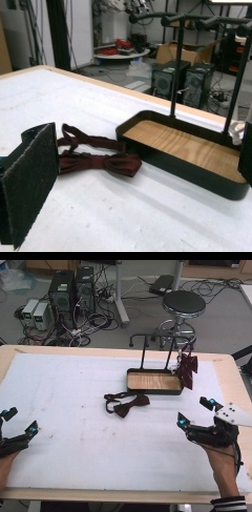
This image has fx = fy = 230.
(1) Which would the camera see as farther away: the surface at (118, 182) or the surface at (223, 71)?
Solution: the surface at (223, 71)
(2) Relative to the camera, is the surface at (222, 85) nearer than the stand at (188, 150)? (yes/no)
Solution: no
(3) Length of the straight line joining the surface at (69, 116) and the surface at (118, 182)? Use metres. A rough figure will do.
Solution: 0.2 metres
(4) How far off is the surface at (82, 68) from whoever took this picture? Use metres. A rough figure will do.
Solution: 2.7 metres
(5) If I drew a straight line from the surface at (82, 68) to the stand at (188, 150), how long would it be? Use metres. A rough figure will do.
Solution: 2.5 metres
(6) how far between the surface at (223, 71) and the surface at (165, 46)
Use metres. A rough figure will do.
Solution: 0.7 metres
